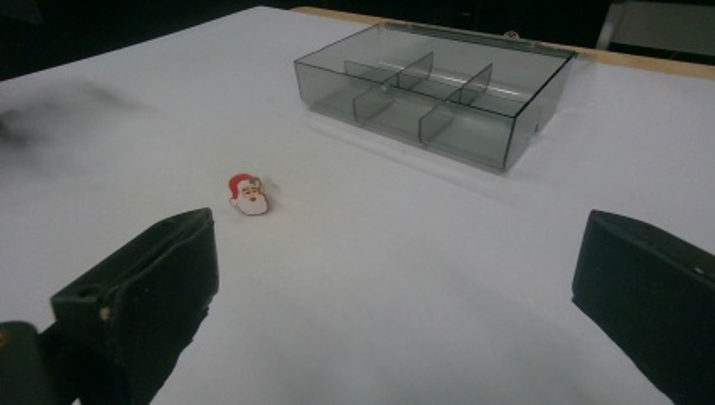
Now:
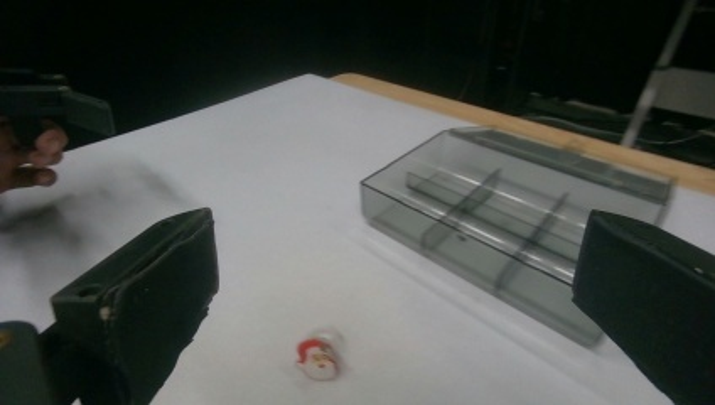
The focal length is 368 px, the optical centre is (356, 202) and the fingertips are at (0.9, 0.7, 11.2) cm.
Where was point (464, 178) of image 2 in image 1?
[402, 67]
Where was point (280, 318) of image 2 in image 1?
[220, 178]
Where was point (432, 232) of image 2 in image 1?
[362, 98]
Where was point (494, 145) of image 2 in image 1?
[428, 32]
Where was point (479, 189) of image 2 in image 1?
[413, 67]
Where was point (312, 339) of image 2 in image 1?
[242, 174]
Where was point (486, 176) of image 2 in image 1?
[419, 58]
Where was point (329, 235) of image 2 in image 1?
[271, 120]
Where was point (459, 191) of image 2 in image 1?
[393, 70]
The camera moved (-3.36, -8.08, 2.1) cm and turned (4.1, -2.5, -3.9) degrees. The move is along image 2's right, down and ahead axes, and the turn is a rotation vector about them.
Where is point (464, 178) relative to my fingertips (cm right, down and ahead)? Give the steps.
Match in image 1: (402, 67)
Lens distortion: small
With the camera's turn undone = (402, 67) rotated by (-4.1, 2.5, 3.9) degrees = (425, 99)
Disparity in y = 99 - 178 = -79 px
Pixels from centre = 99 - 202 = -103 px
Depth = (focal length * move down - pixels from centre * move ahead) / disparity = (368 * (-8.08) - (-103) * 2.1) / (-79) = (-2973.44 - (-216.3)) / (-79) = -2757.14 / (-79) = 34.9 cm
Right of the camera = (x - centre x) * depth / focal length = (464 - 356) * 34.9 / 368 = 10.2 cm
Down from the camera = (y - centre y) * depth / focal length = (178 - 202) * 34.9 / 368 = -2.3 cm
From the fingertips = (right, down, depth) - fingertips = (10.2, -2.3, 34.9) - (0.9, 0.7, 11.2) = (9.3, -3.0, 23.7) cm
If I closed now, would that point be between the fingertips? no
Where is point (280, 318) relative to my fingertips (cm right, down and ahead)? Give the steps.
Match in image 1: (220, 178)
Lens distortion: small
With the camera's turn undone = (220, 178) rotated by (-4.1, 2.5, 3.9) degrees = (239, 196)
Disparity in y = 196 - 318 = -122 px
Pixels from centre = 196 - 202 = -6 px
Depth = (focal length * move down - pixels from centre * move ahead) / disparity = (368 * (-8.08) - (-6) * 2.1) / (-122) = (-2973.44 - (-12.6)) / (-122) = -2960.84 / (-122) = 24.3 cm
Right of the camera = (x - centre x) * depth / focal length = (280 - 356) * 24.3 / 368 = -5.0 cm
Down from the camera = (y - centre y) * depth / focal length = (318 - 202) * 24.3 / 368 = 7.7 cm
From the fingertips = (right, down, depth) - fingertips = (-5.0, 7.7, 24.3) - (0.9, 0.7, 11.2) = (-5.9, 7.0, 13.1) cm
If I closed now, would that point be between the fingertips? no
